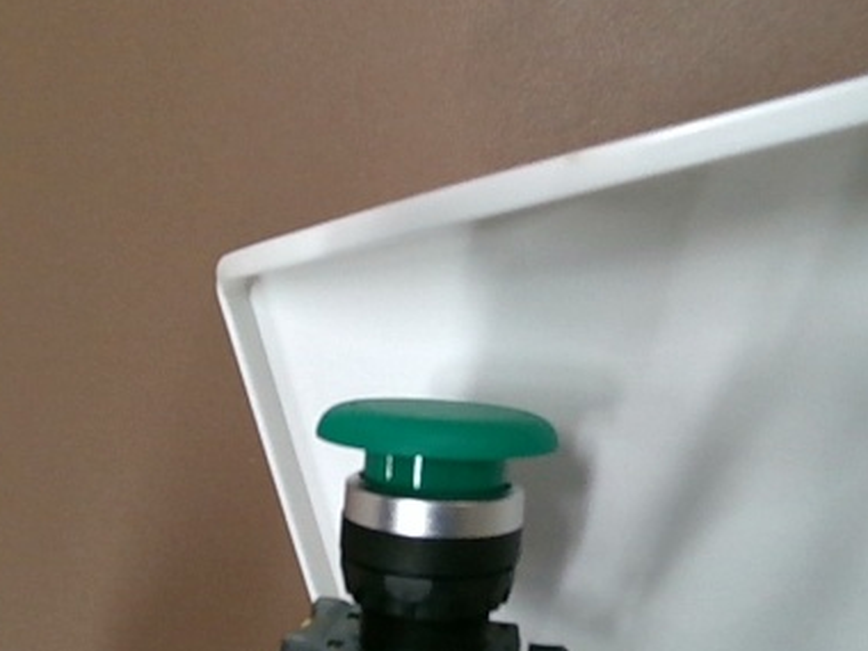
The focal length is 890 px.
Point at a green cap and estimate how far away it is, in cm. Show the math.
Location: (428, 448)
Edge pixels: (362, 449), (556, 449)
Span in the image = 556 - 362 = 194 px
True span: about 3.2 cm
Distance from the camera = focal length * true span / span in the image = 890 * 3.2 / 194 = 14.7 cm
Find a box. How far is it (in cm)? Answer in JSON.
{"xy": [860, 341], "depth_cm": 21.6}
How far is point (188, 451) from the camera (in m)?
0.287
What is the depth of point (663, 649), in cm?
25.0
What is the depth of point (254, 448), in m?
0.280
